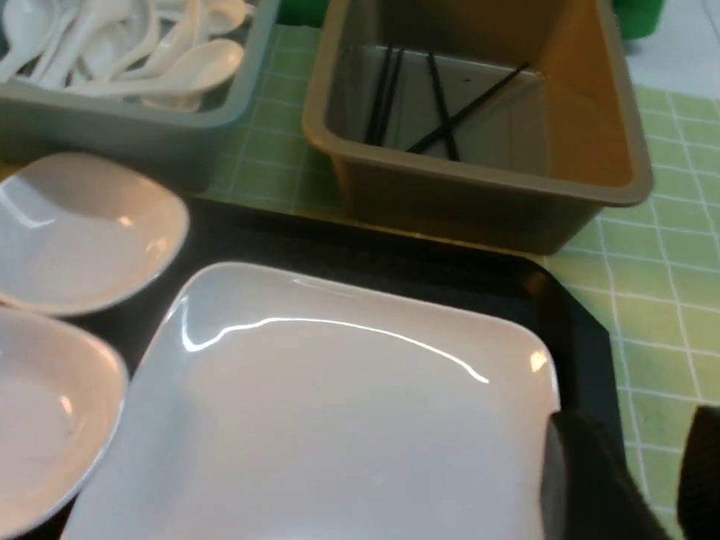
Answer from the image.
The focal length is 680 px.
Which one is closer to the lens, point (x=229, y=481) or point (x=493, y=97), in this image?
point (x=229, y=481)
i need the depth for point (x=139, y=323)
Measure in mm. Digits only.
418
Is point (x=256, y=216) more distant from the camera than 800mm?
No
Can you measure point (x=139, y=323) to point (x=493, y=97) in mm? Digits only.
381
Tell which is farther away: point (x=174, y=334) or point (x=423, y=33).
point (x=423, y=33)
What's the 3D distance point (x=229, y=481) to point (x=256, y=216) in mm? Digits only.
192
How far is point (x=245, y=232) from me, looking through this camera in mm? Digits only.
475
